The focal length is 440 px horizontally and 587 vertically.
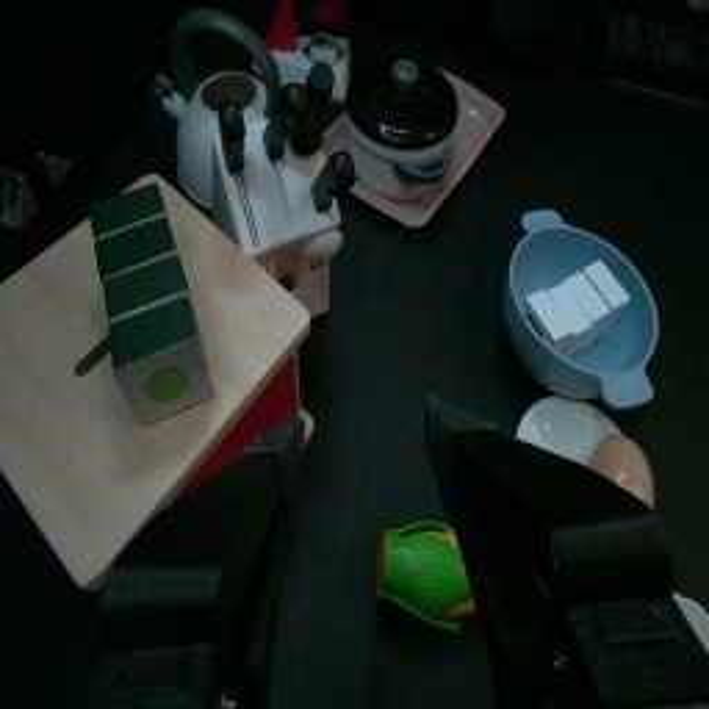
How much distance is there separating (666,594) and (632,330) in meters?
0.397

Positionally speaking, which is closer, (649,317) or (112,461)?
(112,461)

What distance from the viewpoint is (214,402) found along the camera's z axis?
244mm

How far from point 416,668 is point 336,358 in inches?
7.92

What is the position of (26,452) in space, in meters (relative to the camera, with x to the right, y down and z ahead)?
(-0.170, 0.037, 0.221)

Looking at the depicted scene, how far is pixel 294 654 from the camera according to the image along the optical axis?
0.300 m

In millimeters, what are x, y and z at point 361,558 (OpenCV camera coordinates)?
(4, 114, 329)

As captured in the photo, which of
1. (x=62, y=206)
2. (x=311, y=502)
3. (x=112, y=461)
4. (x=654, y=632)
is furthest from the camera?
(x=62, y=206)

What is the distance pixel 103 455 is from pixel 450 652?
0.243 m

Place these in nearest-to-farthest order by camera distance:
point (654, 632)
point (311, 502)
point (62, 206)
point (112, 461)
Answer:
point (654, 632) < point (112, 461) < point (311, 502) < point (62, 206)

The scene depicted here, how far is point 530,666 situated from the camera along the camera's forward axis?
69 millimetres

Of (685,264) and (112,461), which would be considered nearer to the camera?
(112,461)

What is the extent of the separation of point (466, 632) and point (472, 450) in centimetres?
26.7

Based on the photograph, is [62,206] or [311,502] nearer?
[311,502]

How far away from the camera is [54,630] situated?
0.993 feet

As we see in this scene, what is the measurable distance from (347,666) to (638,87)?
68.4 cm

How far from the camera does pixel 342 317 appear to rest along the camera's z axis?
1.387ft

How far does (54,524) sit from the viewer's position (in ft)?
0.675

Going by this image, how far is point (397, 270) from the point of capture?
0.452m

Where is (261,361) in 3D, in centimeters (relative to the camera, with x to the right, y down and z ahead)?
(-5.6, 0.2, 25.9)

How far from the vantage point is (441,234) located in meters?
0.476

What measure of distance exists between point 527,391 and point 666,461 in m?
0.124

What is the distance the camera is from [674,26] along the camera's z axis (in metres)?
0.666
